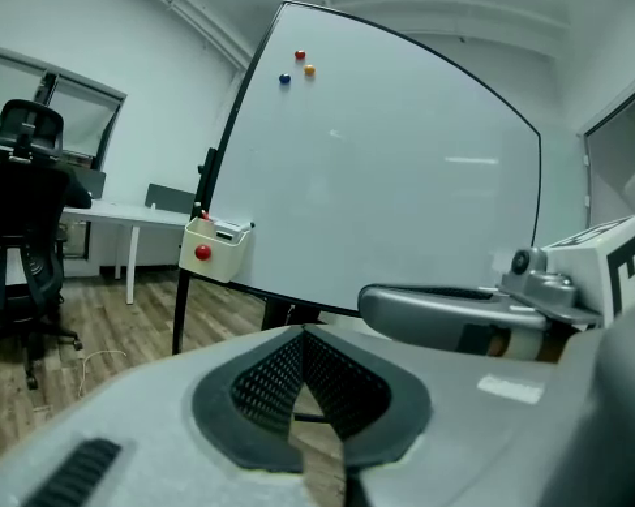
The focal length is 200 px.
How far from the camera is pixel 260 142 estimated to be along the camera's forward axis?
412 mm

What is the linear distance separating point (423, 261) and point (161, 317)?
1798 millimetres

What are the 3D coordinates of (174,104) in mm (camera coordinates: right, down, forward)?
(-1465, -1526, 1371)

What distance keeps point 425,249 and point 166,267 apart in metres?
2.60

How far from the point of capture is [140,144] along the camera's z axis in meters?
1.26

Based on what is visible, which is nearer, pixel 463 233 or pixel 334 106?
pixel 334 106

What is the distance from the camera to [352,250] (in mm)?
490

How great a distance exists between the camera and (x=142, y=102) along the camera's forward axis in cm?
109.5

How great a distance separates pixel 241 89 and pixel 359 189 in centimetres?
40.1

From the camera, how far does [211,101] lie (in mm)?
1718

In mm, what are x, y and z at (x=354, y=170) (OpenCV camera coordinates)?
(92, -201, 451)

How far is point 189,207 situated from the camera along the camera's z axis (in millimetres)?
1936

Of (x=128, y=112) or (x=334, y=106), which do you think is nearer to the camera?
(x=334, y=106)

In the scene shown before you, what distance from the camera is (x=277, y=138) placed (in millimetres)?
414

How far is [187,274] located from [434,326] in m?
0.52

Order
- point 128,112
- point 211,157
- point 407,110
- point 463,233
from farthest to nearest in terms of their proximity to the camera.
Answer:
point 128,112
point 463,233
point 407,110
point 211,157

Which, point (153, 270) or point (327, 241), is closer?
point (327, 241)

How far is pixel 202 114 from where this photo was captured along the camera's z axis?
5.564ft

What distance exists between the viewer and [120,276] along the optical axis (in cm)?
143.5

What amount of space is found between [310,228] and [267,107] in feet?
1.07

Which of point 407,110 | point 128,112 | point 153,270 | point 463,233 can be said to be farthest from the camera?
point 153,270

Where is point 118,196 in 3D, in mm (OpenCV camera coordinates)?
(-1872, -498, 1260)

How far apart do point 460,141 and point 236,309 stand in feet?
6.87
